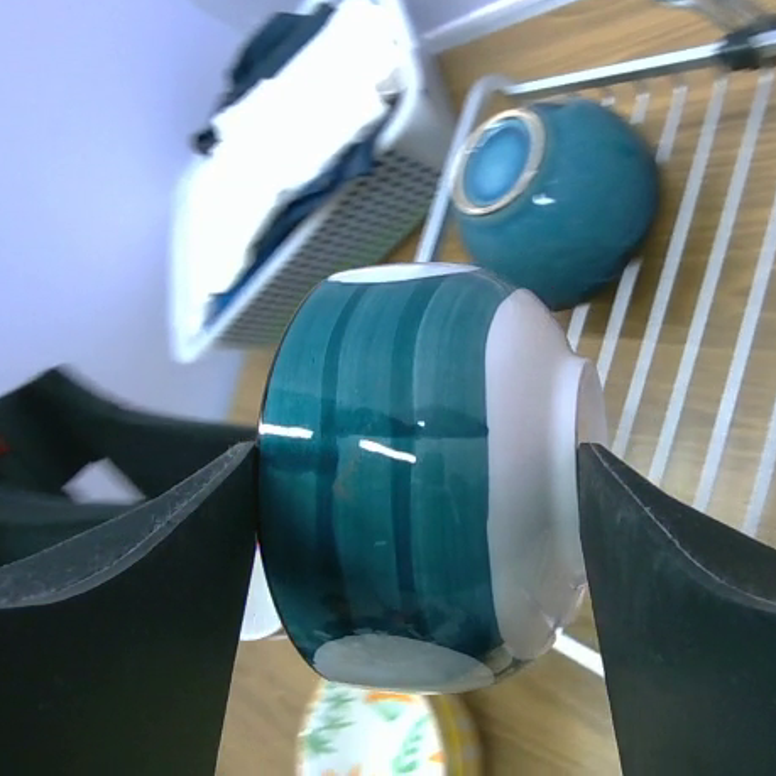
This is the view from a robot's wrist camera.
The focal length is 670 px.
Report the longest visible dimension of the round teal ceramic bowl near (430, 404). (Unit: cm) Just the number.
10
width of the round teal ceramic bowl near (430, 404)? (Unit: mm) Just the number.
68
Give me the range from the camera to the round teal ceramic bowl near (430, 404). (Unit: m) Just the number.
0.13
